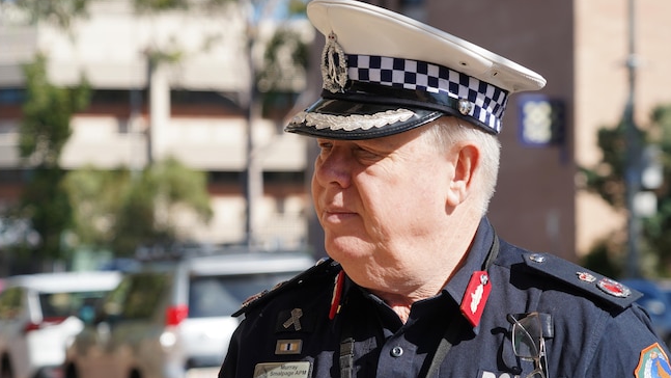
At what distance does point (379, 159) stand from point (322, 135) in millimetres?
133

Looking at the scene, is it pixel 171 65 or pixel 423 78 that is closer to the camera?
pixel 423 78

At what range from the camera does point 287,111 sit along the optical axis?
42710 mm

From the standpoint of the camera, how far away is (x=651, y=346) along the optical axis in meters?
2.35

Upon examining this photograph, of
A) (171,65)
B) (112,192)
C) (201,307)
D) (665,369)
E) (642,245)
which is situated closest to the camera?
(665,369)

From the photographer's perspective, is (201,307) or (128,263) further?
(128,263)

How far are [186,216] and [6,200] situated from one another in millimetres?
13482

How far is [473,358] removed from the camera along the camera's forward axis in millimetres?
2417

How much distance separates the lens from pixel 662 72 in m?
28.2

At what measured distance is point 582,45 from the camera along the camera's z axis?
27228mm

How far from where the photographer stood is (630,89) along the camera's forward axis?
74.0 ft

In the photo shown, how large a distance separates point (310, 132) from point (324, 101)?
150mm

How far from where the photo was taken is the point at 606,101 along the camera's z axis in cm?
2764

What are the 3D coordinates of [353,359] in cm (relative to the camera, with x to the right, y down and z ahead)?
(4, 36, 252)

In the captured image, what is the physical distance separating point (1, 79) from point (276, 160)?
47.7 ft

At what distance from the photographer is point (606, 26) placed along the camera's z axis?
27549 mm

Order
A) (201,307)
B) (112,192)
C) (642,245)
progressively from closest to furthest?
(201,307) < (642,245) < (112,192)

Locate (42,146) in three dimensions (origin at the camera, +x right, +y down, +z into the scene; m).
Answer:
(-8.28, -1.18, 34.00)

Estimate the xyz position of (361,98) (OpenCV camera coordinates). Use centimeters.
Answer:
(6, -19, 254)

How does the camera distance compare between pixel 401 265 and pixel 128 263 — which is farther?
pixel 128 263

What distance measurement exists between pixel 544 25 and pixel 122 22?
3804 centimetres

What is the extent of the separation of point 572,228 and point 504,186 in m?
2.95

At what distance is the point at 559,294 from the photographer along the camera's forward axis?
8.07 feet
